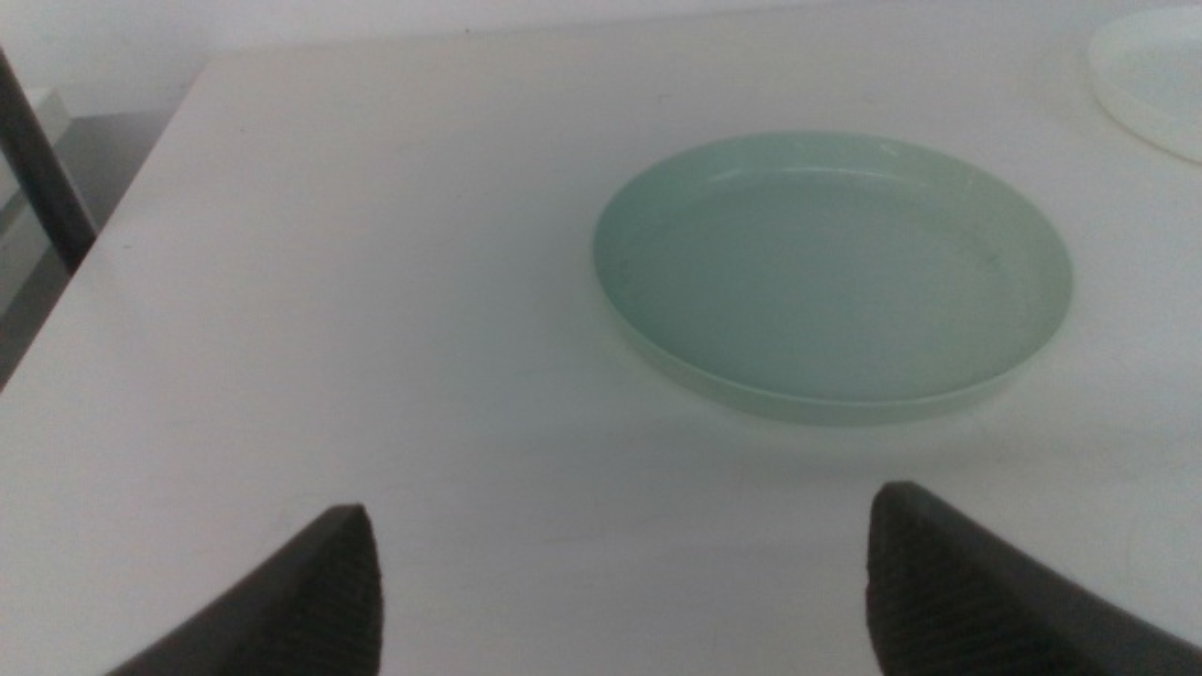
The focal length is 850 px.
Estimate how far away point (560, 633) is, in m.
0.244
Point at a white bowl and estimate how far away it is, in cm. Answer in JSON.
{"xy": [1148, 76], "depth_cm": 49.4}
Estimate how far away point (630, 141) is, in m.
0.459
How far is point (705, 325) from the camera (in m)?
0.338
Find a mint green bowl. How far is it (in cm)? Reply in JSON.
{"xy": [832, 273], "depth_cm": 36.0}
